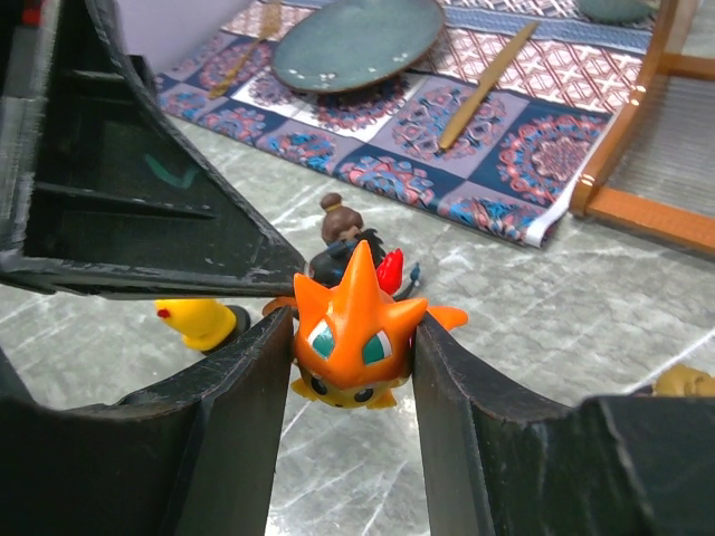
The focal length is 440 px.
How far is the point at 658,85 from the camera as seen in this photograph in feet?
1.14

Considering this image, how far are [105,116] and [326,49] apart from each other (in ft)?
1.52

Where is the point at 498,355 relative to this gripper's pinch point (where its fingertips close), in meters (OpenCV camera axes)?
(0.092, 0.040, 0.136)

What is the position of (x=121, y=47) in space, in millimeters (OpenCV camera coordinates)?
(-78, -69, 138)

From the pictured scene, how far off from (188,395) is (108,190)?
0.300 ft

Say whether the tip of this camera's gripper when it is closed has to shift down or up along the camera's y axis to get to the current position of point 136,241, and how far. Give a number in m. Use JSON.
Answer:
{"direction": "up", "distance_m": 0.026}

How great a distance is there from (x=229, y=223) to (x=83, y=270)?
0.04 m

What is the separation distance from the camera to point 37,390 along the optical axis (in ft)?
1.21

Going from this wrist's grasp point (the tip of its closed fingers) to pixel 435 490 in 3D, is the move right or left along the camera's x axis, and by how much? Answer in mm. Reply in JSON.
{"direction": "right", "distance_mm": 20}

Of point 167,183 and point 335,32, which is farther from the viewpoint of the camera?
point 335,32

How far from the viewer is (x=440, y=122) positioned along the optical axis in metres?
0.43

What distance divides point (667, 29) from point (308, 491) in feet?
1.26

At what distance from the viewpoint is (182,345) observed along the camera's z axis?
0.36 metres

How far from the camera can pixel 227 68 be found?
0.61 meters

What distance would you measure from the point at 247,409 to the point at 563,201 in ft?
1.03

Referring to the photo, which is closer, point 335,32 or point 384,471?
point 384,471

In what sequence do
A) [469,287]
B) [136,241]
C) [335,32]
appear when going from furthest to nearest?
[335,32]
[469,287]
[136,241]

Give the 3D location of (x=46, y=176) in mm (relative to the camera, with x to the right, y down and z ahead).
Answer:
(-92, -25, 125)

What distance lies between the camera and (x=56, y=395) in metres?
0.36

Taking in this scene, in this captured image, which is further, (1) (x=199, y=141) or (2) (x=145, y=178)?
(1) (x=199, y=141)

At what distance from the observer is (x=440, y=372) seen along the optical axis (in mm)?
91

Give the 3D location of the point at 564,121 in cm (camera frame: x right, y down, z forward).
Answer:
(17.7, -12.8, 38.7)

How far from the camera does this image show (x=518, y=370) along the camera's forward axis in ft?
0.91

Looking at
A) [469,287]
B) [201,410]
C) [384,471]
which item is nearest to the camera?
[201,410]

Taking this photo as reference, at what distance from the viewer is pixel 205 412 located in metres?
0.07

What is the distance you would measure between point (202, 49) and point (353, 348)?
69.2cm

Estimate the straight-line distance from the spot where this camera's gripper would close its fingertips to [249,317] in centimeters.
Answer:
22.5
